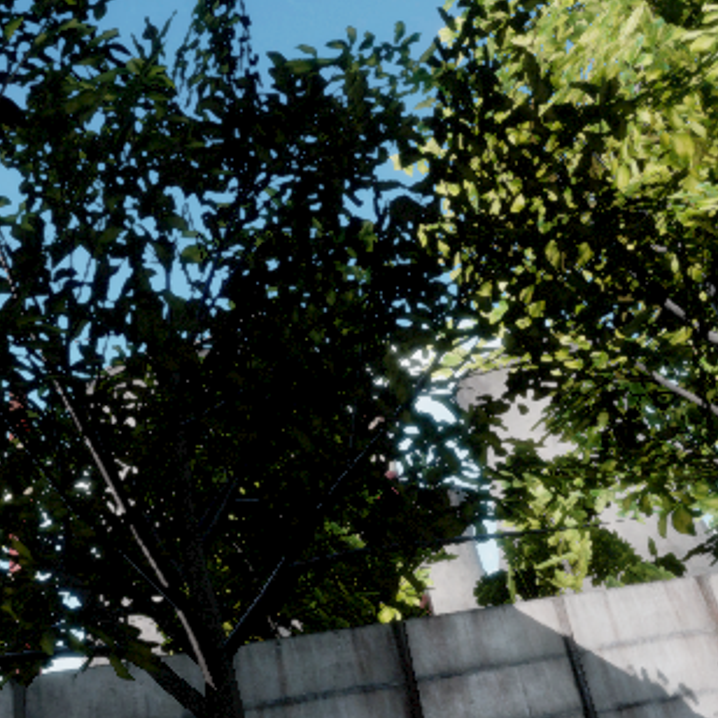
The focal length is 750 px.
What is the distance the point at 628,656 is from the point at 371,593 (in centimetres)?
497

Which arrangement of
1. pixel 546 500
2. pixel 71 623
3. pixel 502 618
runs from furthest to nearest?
pixel 546 500 → pixel 502 618 → pixel 71 623

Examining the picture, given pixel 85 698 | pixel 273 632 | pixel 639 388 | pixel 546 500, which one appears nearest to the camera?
pixel 639 388

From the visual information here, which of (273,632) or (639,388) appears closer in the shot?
(639,388)

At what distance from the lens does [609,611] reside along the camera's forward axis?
12.8 metres

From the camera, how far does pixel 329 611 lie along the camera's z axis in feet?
49.5

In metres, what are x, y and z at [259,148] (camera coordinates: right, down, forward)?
(-0.66, -1.33, 4.91)

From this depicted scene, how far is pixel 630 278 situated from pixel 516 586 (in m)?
15.1

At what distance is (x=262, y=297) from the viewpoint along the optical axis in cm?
636

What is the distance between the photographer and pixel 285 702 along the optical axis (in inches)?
422

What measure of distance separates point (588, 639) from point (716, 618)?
249 centimetres

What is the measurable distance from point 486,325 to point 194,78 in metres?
2.82

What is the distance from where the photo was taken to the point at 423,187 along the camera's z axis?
4831 mm

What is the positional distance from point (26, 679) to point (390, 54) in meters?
5.03

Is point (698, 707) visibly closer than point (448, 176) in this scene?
No

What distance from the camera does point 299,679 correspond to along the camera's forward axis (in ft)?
35.8

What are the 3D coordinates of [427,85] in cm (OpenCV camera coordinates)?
(47, -196, 571)

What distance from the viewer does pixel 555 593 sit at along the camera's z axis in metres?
20.0

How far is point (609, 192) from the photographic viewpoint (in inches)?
211

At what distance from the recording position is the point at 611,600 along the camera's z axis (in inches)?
511

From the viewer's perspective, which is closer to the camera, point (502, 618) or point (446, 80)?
point (446, 80)

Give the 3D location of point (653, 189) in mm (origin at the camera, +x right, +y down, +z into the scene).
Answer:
(1998, -1127, 5449)

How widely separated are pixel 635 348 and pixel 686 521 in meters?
3.27
